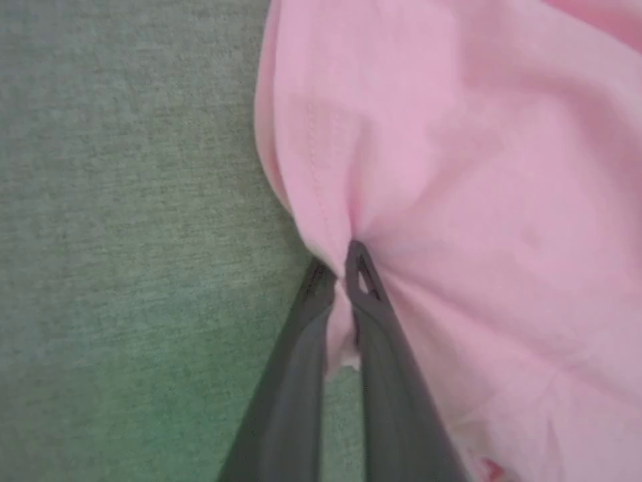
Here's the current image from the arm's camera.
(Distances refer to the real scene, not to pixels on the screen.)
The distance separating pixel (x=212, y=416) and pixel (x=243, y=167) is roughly 7.1 centimetres.
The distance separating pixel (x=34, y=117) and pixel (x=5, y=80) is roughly 1.3 centimetres.
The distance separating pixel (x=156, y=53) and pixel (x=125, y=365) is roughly 8.6 centimetres.
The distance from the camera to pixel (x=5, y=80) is 8.4 centimetres.
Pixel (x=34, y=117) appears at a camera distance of 8.5 centimetres.
